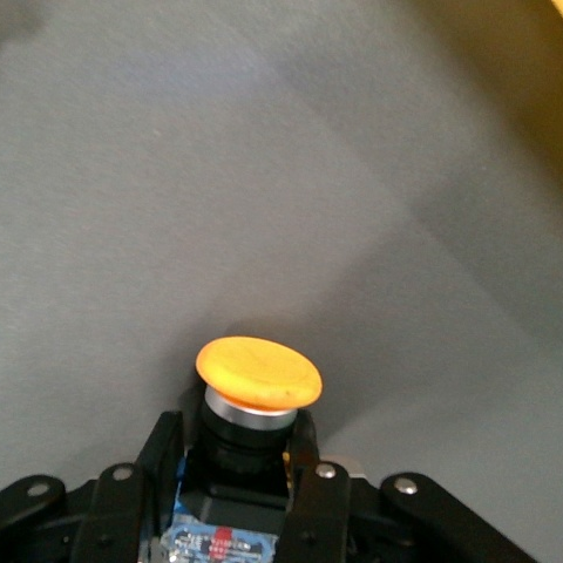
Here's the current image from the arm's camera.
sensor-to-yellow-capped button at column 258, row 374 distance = 13.6 centimeters
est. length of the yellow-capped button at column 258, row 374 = 4.0 centimeters
